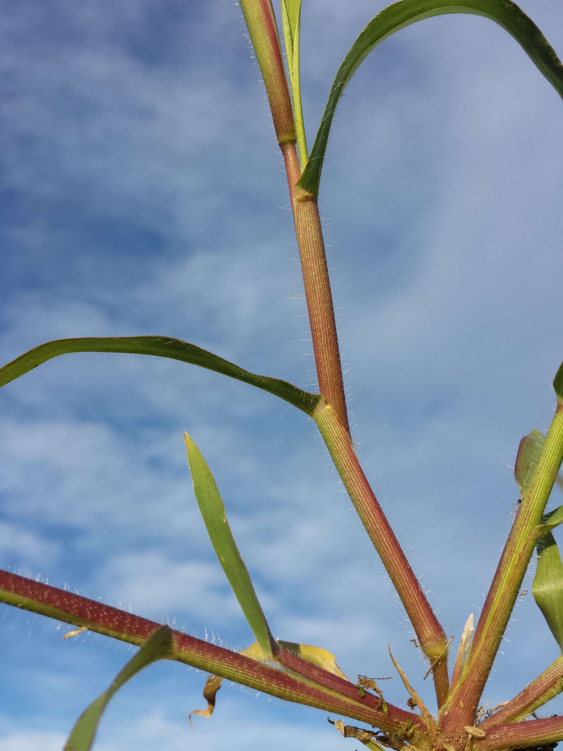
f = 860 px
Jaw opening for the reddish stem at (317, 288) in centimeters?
0.3 cm.
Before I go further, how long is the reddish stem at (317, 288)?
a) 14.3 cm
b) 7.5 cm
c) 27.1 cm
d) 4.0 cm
d
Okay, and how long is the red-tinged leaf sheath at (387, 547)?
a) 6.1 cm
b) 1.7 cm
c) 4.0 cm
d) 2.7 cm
c
